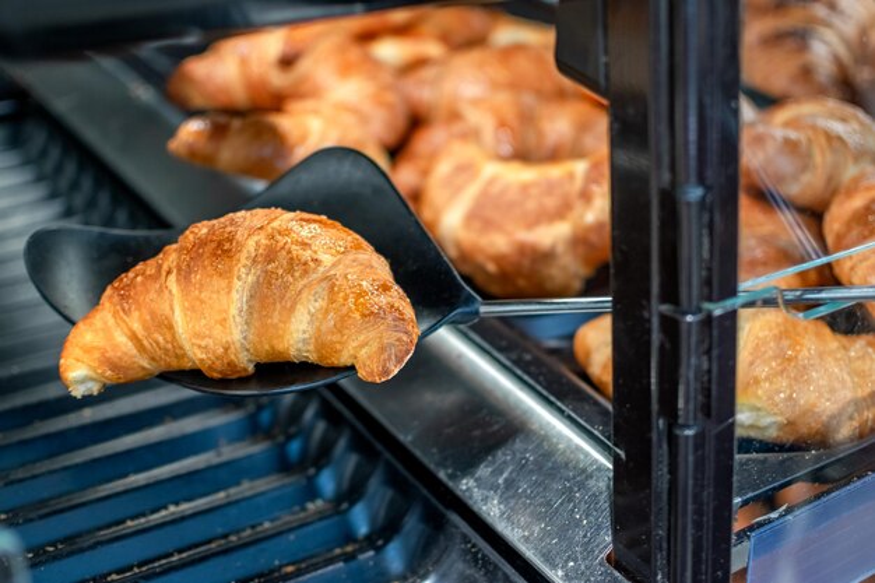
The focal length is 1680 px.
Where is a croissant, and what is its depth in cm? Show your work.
Position in the image: (245, 306)
Opposite edges: (71, 332), (396, 287)
Span in the image = √((396 - 71)² + (332 - 287)²) = 328 px
Real span ≈ 13.5 cm
Depth = focal length × real span / span in the image = 1680 × 13.5 / 328 = 69.1 cm
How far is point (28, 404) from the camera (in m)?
0.85
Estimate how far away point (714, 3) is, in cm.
57.8
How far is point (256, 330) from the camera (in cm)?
69.1
